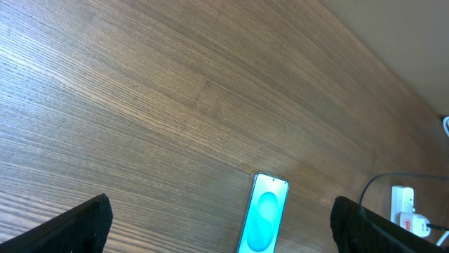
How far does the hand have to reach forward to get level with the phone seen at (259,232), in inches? 7.0
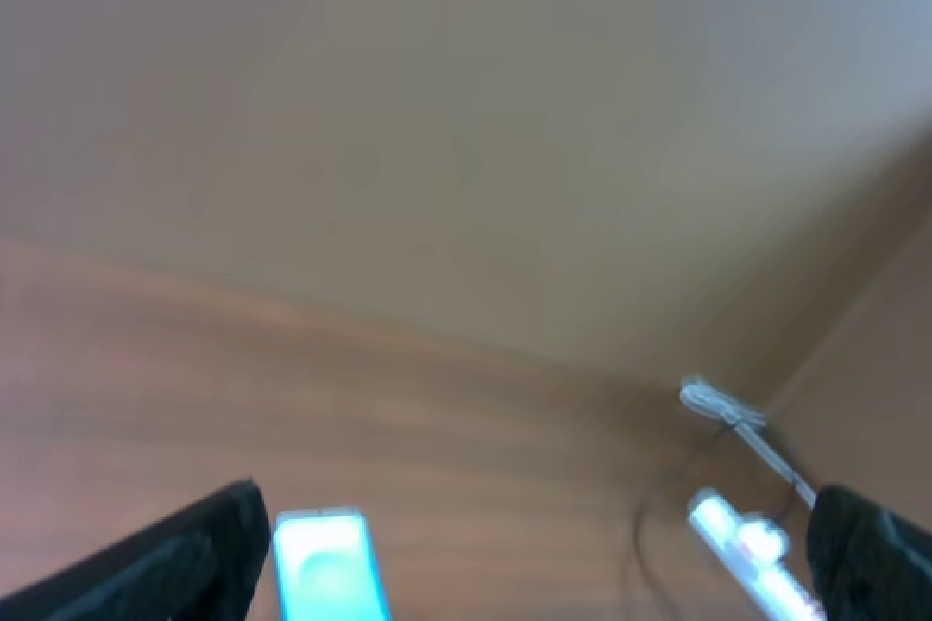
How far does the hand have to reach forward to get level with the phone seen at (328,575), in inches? 8.0
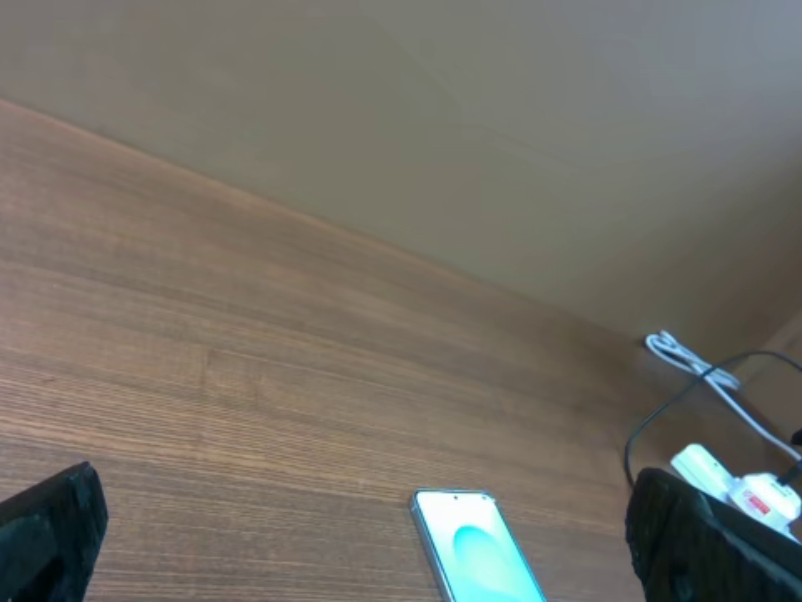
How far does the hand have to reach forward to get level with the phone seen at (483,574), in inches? 5.8
